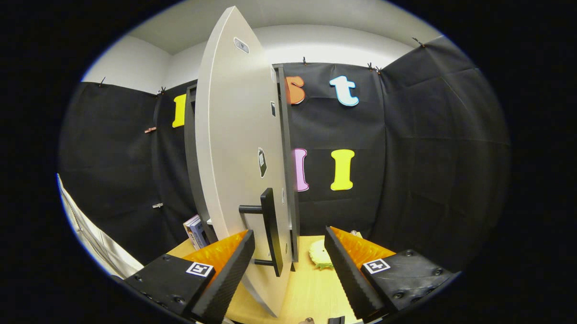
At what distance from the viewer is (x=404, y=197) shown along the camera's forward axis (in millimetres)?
752

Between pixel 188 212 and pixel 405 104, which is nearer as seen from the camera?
pixel 405 104

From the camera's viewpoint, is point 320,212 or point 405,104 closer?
point 405,104

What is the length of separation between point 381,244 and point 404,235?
0.934ft

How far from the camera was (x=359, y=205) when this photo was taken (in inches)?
39.74

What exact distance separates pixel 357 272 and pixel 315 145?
94.8cm

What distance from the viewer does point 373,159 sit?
3.148 ft

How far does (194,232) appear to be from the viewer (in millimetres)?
630

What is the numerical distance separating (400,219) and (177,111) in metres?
1.839

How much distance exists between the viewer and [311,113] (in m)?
0.957

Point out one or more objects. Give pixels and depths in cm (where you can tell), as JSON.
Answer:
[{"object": "shoe cabinet", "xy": [287, 156], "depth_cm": 45.4}, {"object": "wooden tabletop", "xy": [307, 289]}]

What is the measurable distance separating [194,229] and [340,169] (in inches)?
37.84

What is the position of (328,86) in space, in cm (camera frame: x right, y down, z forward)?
(27.1, -59.3, 92.8)

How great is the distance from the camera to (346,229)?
41.04 inches

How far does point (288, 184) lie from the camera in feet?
1.521

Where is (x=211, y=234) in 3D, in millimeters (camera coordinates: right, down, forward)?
(-341, 366, 561)

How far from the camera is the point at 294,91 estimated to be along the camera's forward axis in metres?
0.935
